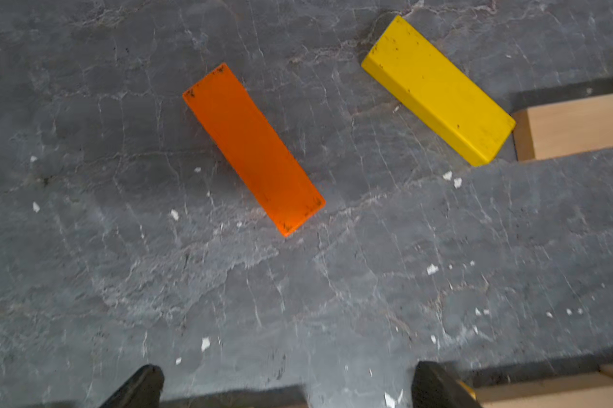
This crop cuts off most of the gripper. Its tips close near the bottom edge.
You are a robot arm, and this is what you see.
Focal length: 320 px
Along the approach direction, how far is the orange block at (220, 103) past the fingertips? 0.109 meters
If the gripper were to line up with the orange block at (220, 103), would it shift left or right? Left
